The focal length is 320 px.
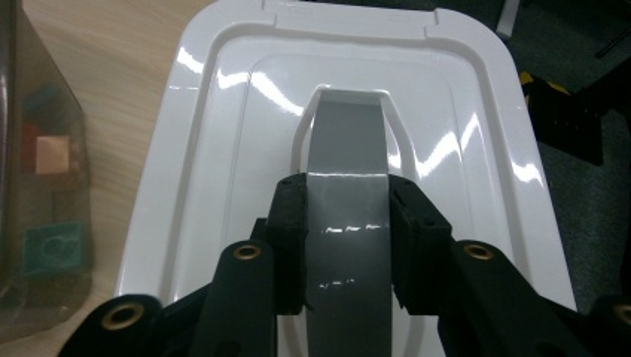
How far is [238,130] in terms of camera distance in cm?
17.4

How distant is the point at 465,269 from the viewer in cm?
6.4

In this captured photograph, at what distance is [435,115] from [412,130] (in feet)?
0.055

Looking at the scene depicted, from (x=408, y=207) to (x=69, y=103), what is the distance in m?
0.282

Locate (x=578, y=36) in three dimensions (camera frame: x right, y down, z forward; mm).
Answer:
(1317, -710, 1608)

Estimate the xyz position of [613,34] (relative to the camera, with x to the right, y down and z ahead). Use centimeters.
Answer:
(153.3, -73.5, 165.4)

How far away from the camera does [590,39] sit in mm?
1611

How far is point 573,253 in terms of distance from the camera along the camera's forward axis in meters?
1.085

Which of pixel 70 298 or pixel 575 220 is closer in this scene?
pixel 70 298

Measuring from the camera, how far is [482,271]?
6.4cm

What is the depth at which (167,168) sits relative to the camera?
0.499ft

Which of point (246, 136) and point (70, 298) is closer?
point (246, 136)

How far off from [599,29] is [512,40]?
581mm

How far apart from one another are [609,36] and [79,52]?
2.266 metres

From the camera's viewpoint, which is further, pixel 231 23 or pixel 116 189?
pixel 116 189

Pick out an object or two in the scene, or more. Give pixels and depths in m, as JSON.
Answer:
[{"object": "white lid", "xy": [223, 134], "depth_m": 0.172}]

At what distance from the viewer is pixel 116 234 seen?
9.88 inches

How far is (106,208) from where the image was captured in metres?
0.258
